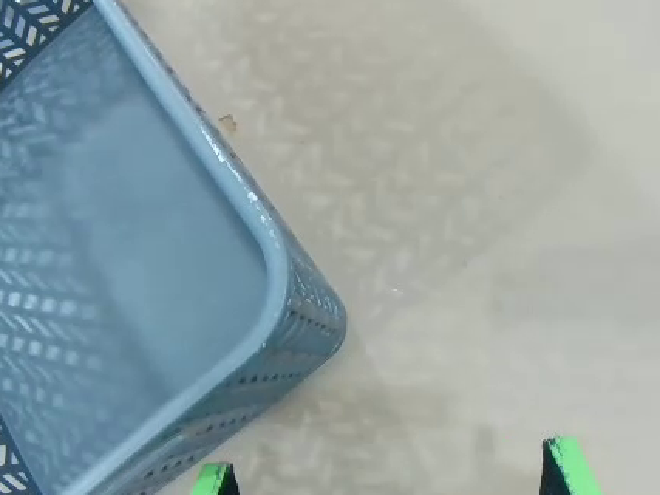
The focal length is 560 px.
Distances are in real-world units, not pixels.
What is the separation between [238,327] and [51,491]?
5.86 inches

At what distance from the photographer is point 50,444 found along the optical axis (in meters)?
0.27

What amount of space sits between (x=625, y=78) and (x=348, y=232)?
0.523ft

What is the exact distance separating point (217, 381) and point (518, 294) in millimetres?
155

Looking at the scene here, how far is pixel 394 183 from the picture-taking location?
0.26 m

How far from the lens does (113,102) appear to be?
306mm

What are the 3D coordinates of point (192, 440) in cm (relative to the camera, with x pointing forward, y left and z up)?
(17.5, 4.7, -6.3)

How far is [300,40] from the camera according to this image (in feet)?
0.95

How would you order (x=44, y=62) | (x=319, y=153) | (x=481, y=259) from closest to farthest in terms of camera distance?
(x=481, y=259)
(x=319, y=153)
(x=44, y=62)

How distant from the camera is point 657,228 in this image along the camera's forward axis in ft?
0.74

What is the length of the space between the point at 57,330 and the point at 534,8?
30.8cm

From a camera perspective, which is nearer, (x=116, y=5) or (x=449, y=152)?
(x=116, y=5)

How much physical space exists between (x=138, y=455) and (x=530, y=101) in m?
0.23

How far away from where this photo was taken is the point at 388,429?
0.770 ft

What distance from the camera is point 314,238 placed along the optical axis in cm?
26.2

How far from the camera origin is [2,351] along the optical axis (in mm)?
290

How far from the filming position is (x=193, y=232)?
27.5cm

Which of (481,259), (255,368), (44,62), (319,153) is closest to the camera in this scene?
(255,368)

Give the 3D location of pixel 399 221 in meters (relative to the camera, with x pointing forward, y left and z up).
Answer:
(0.254, -0.032, 0.012)

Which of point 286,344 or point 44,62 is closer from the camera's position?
point 286,344

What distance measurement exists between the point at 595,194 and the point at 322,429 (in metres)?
0.17

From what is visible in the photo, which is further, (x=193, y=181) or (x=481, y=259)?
(x=193, y=181)

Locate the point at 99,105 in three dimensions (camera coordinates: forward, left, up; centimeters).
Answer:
(30.8, 13.7, 8.6)
